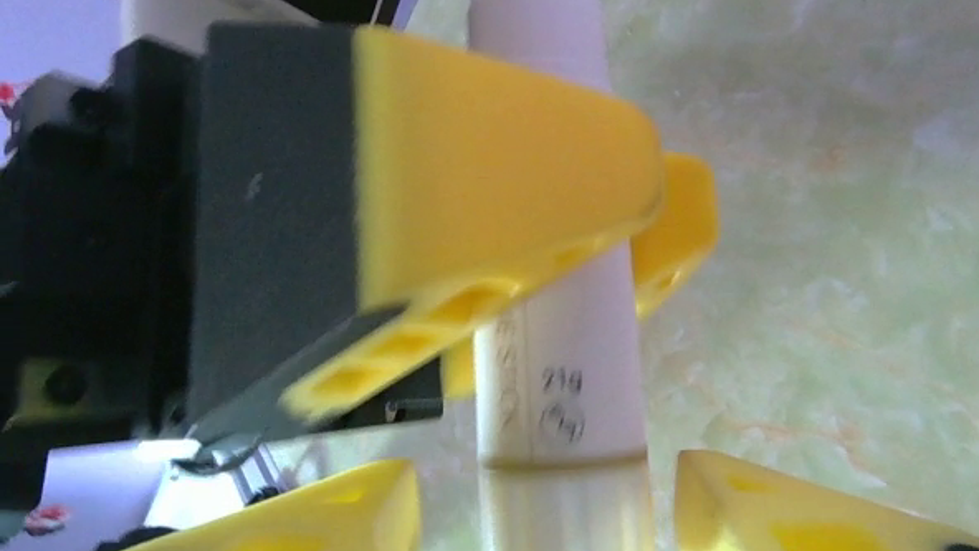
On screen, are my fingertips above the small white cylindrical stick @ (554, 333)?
No

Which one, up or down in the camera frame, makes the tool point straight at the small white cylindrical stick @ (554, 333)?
Up

